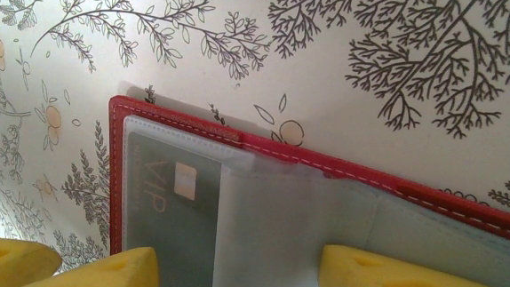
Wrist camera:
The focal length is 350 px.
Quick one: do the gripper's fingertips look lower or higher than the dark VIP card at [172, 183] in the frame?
lower
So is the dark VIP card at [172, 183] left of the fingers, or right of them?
left
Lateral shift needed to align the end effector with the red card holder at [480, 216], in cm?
right 5.0 cm
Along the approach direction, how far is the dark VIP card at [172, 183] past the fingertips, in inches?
roughly 1.0 in
